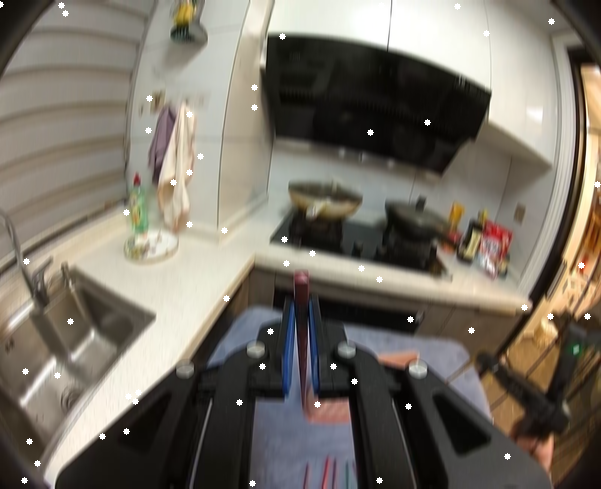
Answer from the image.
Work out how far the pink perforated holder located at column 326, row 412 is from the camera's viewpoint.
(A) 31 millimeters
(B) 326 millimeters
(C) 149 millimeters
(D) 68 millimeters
(B)
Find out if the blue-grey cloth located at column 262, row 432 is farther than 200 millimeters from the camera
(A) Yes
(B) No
(A)
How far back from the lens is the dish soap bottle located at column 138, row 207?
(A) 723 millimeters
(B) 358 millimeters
(A)
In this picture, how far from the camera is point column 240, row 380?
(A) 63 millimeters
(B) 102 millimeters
(A)
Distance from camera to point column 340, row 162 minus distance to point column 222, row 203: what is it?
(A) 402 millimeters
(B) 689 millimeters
(A)
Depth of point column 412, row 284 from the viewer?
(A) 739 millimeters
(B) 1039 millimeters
(A)
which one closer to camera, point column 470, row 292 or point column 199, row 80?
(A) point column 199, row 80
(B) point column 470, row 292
(A)
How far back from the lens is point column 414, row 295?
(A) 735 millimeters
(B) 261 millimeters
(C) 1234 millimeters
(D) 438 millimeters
(A)
